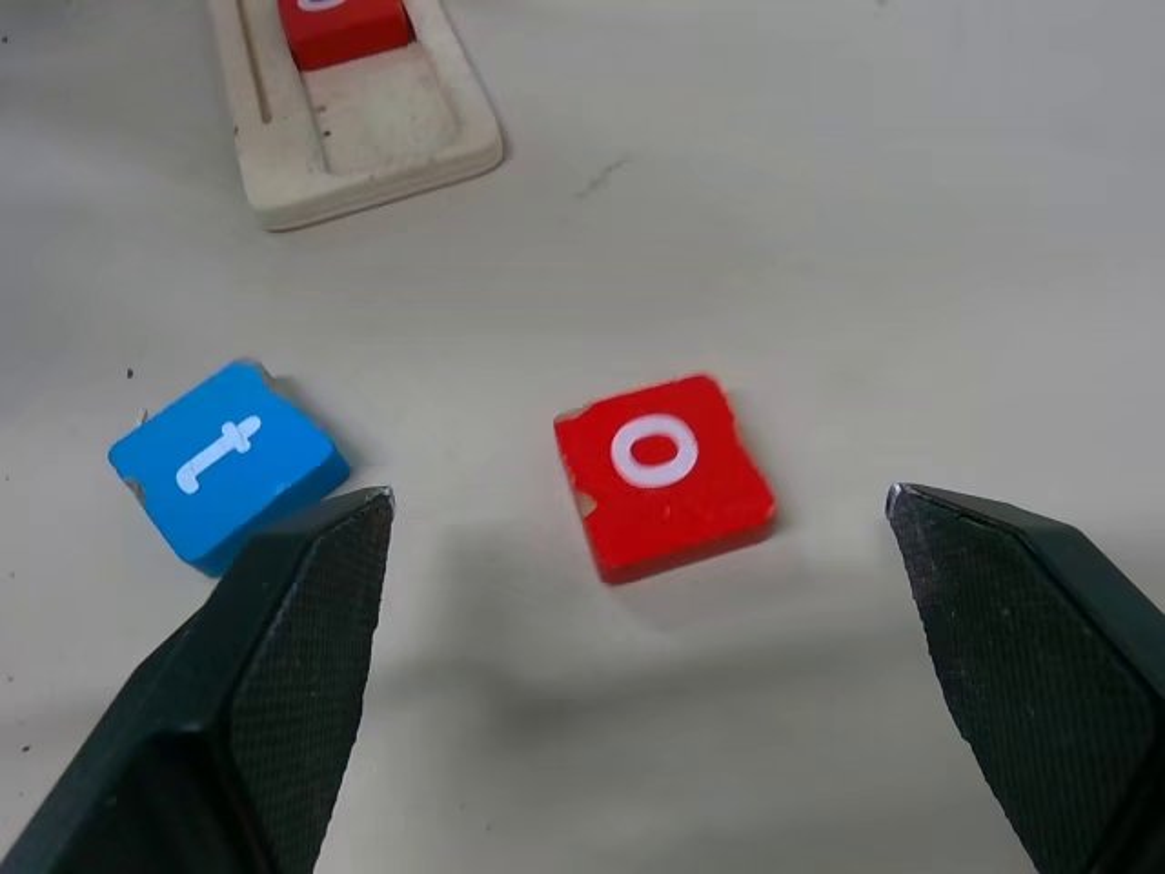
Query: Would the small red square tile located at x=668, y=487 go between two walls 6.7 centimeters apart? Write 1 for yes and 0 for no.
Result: 1
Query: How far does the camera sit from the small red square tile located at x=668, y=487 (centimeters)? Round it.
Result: approx. 12 centimeters
